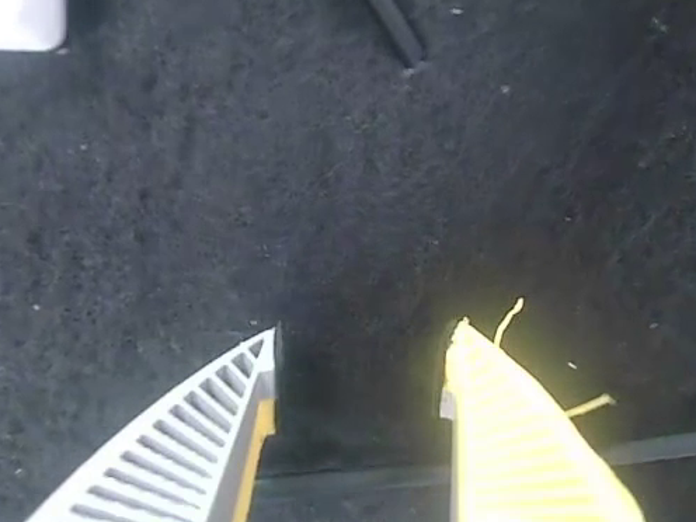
How much distance separates the camera from the spot at column 591, row 84? (in meters)
Answer: ~0.131 meters.
Of the spot at column 142, row 451 and the spot at column 337, row 73, which is a longer way from the camera?
Answer: The spot at column 337, row 73.
What's the depth of the spot at column 693, row 68 in this frame? (in meters)
Answer: ~0.133 meters.
From the camera, how far is the spot at column 163, row 315? (in meters)
Answer: ~0.130 meters.
Distance of the spot at column 142, row 451 relative to the spot at column 163, row 315? (in meters)
Answer: ~0.043 meters.
Need depth of the spot at column 674, row 206 from the camera. (in meters)
Answer: ~0.135 meters.
Given 0.17 meters, is the spot at column 211, row 319 nearer the camera than that? Answer yes or no.
Answer: Yes.
